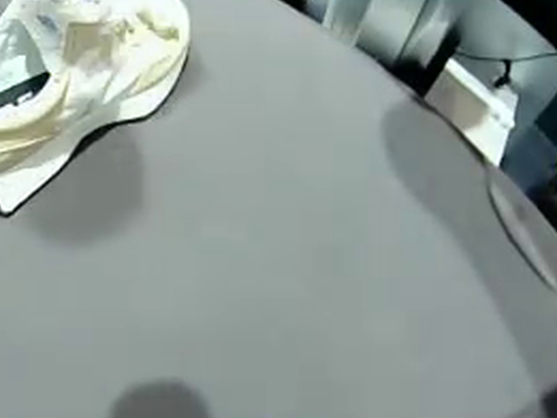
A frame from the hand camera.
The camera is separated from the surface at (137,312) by 30 cm.
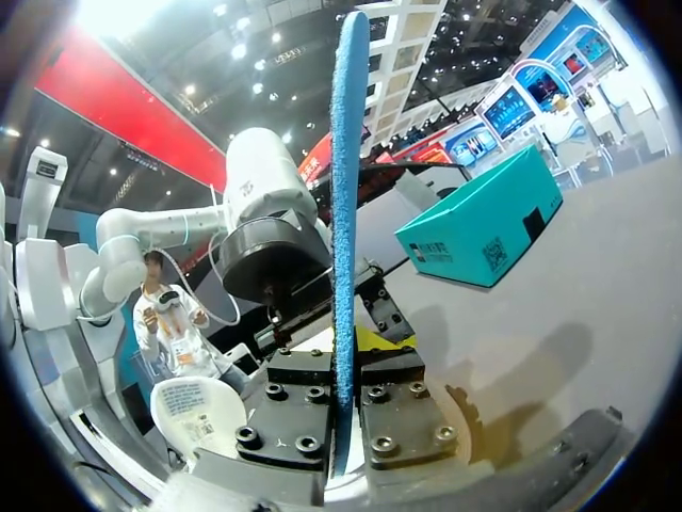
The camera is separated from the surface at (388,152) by 705 cm.
